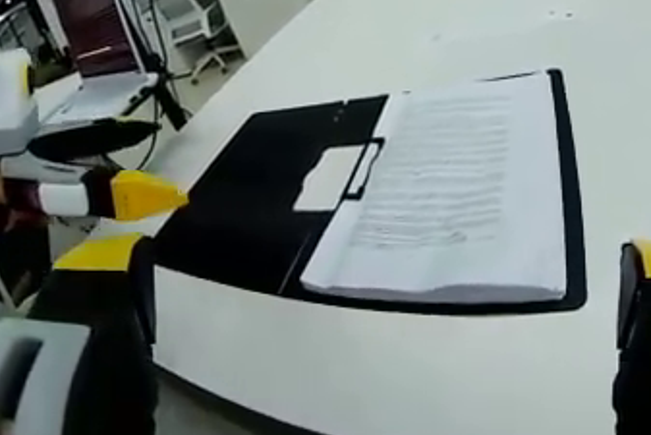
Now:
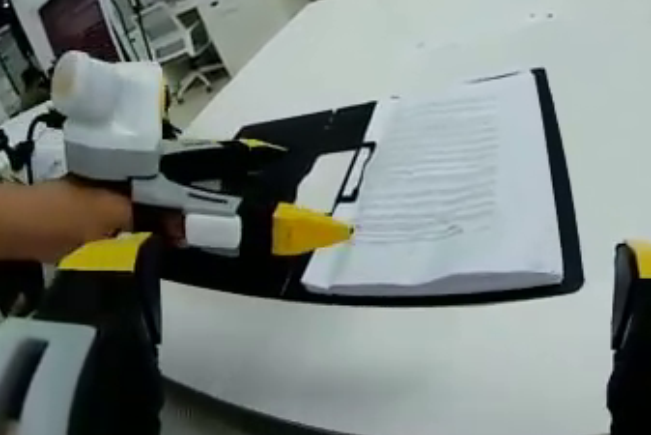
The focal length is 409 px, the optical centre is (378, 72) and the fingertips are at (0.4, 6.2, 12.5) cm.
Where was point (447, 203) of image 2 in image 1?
[452, 208]
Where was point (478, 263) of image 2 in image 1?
[480, 274]
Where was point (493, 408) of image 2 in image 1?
[488, 423]
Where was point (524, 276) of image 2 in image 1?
[526, 290]
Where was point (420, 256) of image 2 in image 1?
[421, 262]
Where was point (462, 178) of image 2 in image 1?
[469, 182]
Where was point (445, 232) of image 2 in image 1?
[448, 239]
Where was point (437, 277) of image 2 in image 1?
[438, 285]
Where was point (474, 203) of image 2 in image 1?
[479, 210]
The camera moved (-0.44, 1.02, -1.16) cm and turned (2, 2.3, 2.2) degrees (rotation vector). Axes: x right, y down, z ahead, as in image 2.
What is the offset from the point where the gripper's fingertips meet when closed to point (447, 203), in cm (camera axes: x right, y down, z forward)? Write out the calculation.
In image 1: (452, 208)
Lens distortion: small
With the camera's turn undone = (452, 208) rotated by (-2, -2.3, -2.2) degrees = (441, 220)
Shift in y = 220 - 203 = 17 px
Pixels from centre = 220 - 72 = 148 px
Depth = (focal length * move down - pixels from centre * move ahead) / shift = (409 * 1.02 - 148 * (-1.16)) / 17 = (417.18 - (-171.68)) / 17 = 588.86 / 17 = 34.6 cm
Right of the camera: about 6.1 cm
Down from the camera: about 11.7 cm
From the fingertips = (right, down, depth) - fingertips = (6.1, 11.7, 34.6) - (0.4, 6.2, 12.5) = (5.7, 5.5, 22.1) cm
Between the fingers? no
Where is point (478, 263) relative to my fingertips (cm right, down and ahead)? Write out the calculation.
In image 1: (480, 274)
Lens distortion: too large to triangulate
Depth by eye: about 27.5 cm
Right of the camera: about 7.4 cm
Down from the camera: about 14.3 cm
From the fingertips = (right, down, depth) - fingertips = (7.4, 14.3, 27.5) - (0.4, 6.2, 12.5) = (7.0, 8.1, 15.0) cm
Between the fingers? no
